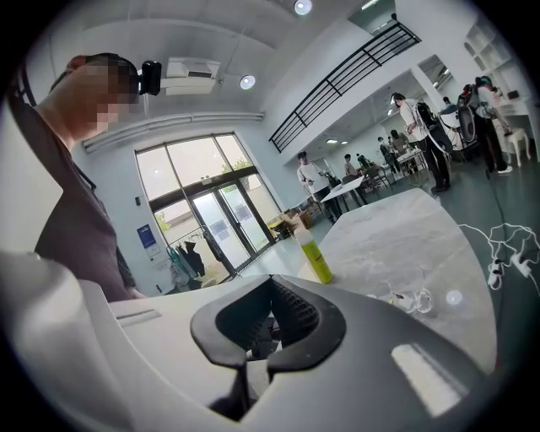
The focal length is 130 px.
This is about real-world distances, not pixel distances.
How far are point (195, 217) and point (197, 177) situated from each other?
1128mm

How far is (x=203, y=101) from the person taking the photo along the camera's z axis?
122.18 inches

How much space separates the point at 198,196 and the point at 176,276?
2.019 m

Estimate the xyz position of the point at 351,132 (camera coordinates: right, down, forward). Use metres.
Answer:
(3.560, -3.632, 4.595)

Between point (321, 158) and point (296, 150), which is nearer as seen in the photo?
point (296, 150)

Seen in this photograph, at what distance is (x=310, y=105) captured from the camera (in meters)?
3.243

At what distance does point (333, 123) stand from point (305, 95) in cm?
133.4

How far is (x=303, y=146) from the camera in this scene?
4.017 meters

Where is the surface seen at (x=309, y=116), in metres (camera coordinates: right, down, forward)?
(1.194, -3.067, 3.412)

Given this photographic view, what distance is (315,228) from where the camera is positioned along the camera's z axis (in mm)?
3328

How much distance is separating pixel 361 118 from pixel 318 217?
417.6 cm

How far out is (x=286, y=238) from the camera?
3881 mm

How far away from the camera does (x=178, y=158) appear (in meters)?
2.990

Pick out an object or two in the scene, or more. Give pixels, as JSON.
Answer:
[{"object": "cup", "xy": [413, 299]}]

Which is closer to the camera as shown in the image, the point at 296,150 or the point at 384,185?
the point at 384,185

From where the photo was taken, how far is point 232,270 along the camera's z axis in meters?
2.784

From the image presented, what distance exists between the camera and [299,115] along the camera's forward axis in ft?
11.817

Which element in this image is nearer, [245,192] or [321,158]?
[245,192]
